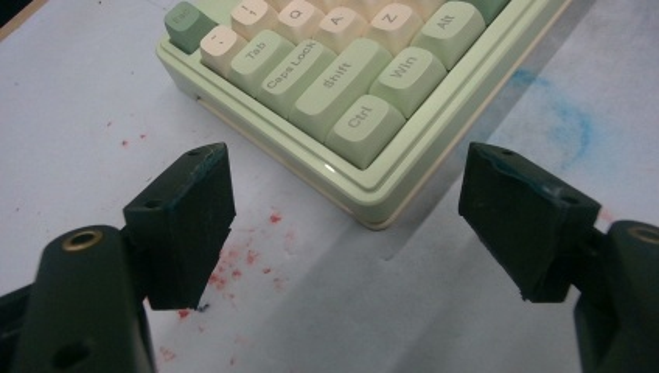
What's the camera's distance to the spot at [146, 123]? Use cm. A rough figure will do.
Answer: Around 19 centimeters.
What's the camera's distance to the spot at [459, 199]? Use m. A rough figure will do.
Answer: 0.12 meters, roughly.
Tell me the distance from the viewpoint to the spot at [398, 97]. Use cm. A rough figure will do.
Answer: The camera is 11 centimeters from the spot at [398, 97].
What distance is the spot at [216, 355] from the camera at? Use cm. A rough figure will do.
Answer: The spot at [216, 355] sits about 12 centimeters away.
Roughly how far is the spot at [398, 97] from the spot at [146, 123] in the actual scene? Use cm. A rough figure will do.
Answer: 15 centimeters or so.
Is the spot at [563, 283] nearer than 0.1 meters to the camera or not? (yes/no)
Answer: yes
